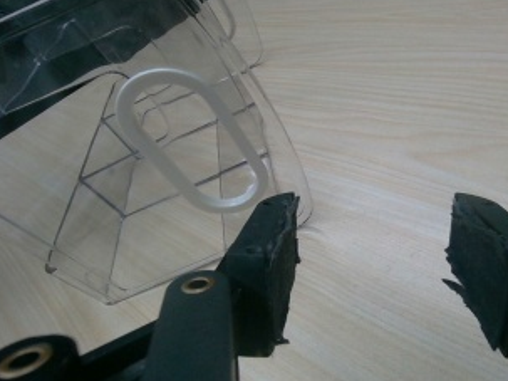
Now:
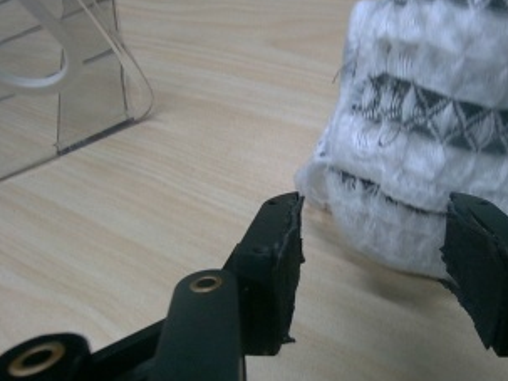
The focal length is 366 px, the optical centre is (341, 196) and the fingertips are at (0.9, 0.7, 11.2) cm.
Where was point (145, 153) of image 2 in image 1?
[306, 264]
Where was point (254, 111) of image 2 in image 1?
[408, 229]
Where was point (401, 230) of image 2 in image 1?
out of view
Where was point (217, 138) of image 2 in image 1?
[375, 254]
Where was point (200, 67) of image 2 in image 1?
[346, 177]
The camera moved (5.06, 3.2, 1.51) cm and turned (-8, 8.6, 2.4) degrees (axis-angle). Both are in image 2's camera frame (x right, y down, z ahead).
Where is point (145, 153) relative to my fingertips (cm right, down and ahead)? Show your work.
Same point in image 1: (306, 264)
Lens distortion: small
Corrected for the turn = (306, 264) rotated by (8, -8.6, -2.4) degrees = (252, 216)
Disparity in x = 252 - 145 = 107 px
Pixels from centre = 252 - 341 = -89 px
Depth = (focal length · move right - pixels from centre · move ahead) / disparity = (366 · 5.06 - (-89) · 1.51) / 107 = (1851.96 - (-134.39)) / 107 = 1986.35 / 107 = 18.6 cm
Right of the camera = (x - centre x) · depth / focal length = (145 - 341) · 18.6 / 366 = -10.0 cm
Down from the camera = (y - centre y) · depth / focal length = (153 - 196) · 18.6 / 366 = -2.2 cm
From the fingertips = (right, down, depth) - fingertips = (-10.0, -2.2, 18.6) - (0.9, 0.7, 11.2) = (-10.9, -2.9, 7.4) cm
Would the fingertips close on that exact spot? no
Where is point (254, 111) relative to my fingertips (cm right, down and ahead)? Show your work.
Same point in image 1: (408, 229)
Lens distortion: small
Corrected for the turn = (408, 229) rotated by (8, -8.6, -2.4) degrees = (352, 176)
Disparity in x = 352 - 254 = 98 px
Pixels from centre = 352 - 341 = 11 px
Depth = (focal length · move right - pixels from centre · move ahead) / disparity = (366 · 5.06 - 11 · 1.51) / 98 = (1851.96 - 16.61) / 98 = 1835.35 / 98 = 18.7 cm
Right of the camera = (x - centre x) · depth / focal length = (254 - 341) · 18.7 / 366 = -4.4 cm
Down from the camera = (y - centre y) · depth / focal length = (111 - 196) · 18.7 / 366 = -4.3 cm
From the fingertips = (right, down, depth) - fingertips = (-4.4, -4.3, 18.7) - (0.9, 0.7, 11.2) = (-5.3, -5.0, 7.5) cm
Would the fingertips close on that exact spot? no
